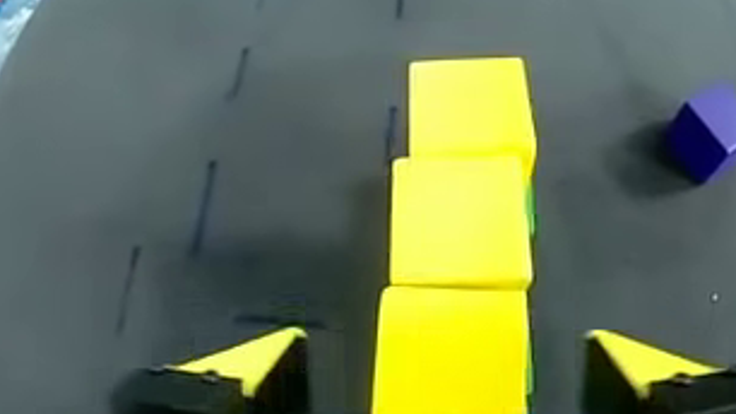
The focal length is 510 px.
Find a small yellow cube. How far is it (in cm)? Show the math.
Pixel: (472, 111)
Edges: (410, 117), (532, 117)
Span in the image = 532 - 410 = 122 px
Physical span ≈ 3.1 cm
Depth = focal length · physical span / span in the image = 510 · 3.1 / 122 = 13.0 cm
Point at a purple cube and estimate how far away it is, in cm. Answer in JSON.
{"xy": [717, 123], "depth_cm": 19.6}
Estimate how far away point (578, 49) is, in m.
0.258
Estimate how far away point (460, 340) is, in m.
0.097
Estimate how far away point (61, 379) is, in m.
0.166
